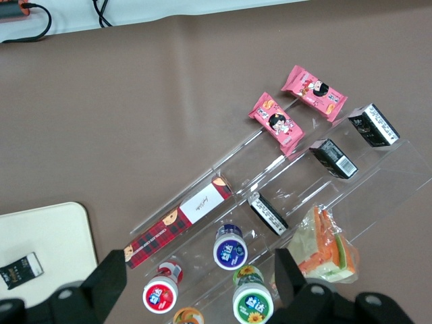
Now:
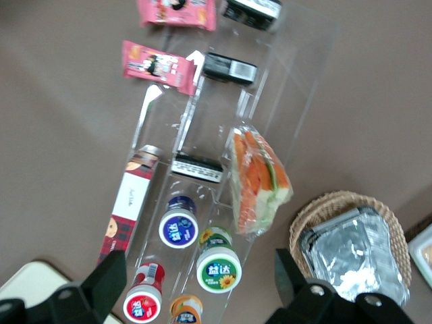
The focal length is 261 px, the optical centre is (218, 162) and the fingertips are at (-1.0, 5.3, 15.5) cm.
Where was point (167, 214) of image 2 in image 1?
[229, 235]
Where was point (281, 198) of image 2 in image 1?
[343, 276]
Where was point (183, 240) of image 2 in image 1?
[228, 263]
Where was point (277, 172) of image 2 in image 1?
[347, 256]
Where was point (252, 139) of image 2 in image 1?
[327, 219]
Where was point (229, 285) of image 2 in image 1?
[255, 322]
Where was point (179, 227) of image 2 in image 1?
[233, 251]
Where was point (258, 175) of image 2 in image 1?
[331, 250]
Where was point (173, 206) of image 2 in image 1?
[232, 232]
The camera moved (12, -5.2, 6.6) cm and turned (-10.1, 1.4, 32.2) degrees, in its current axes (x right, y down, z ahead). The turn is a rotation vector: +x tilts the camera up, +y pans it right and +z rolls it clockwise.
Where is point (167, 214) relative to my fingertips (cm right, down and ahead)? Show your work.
Same point in image 1: (229, 235)
Lens distortion: small
Corrected for the turn = (229, 235) rotated by (10.1, -1.4, -32.2) degrees = (246, 175)
Shift in x = 246 − 167 = 79 px
Pixels from centre = 246 − 218 = 28 px
Depth = (focal length × move right − pixels from centre × move ahead) / shift = (261 × 12 − 28 × 6.6) / 79 = (3132 − 184.8) / 79 = 2947.2 / 79 = 37.3 cm
Right of the camera = (x − centre x) × depth / focal length = (167 − 218) × 37.3 / 261 = -7.3 cm
Down from the camera = (y − centre y) × depth / focal length = (214 − 162) × 37.3 / 261 = 7.4 cm
From the fingertips = (right, down, depth) − fingertips = (-7.3, 7.4, 37.3) − (-1.0, 5.3, 15.5) = (-6.3, 2.1, 21.8) cm
Would closing now pinch that exact spot? no
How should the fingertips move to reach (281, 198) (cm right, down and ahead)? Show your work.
Same point in image 1: (343, 276)
Lens distortion: small
Corrected for the turn = (343, 276) rotated by (10.1, -1.4, -32.2) degrees = (359, 149)
Shift in x = 359 − 281 = 78 px
Pixels from centre = 359 − 218 = 141 px
Depth = (focal length × move right − pixels from centre × move ahead) / shift = (261 × 12 − 141 × 6.6) / 78 = (3132 − 930.6) / 78 = 2201.4 / 78 = 28.2 cm
Right of the camera = (x − centre x) × depth / focal length = (281 − 218) × 28.2 / 261 = 6.8 cm
Down from the camera = (y − centre y) × depth / focal length = (198 − 162) × 28.2 / 261 = 3.9 cm
From the fingertips = (right, down, depth) − fingertips = (6.8, 3.9, 28.2) − (-1.0, 5.3, 15.5) = (7.8, -1.4, 12.7) cm
Would closing now pinch that exact spot? no
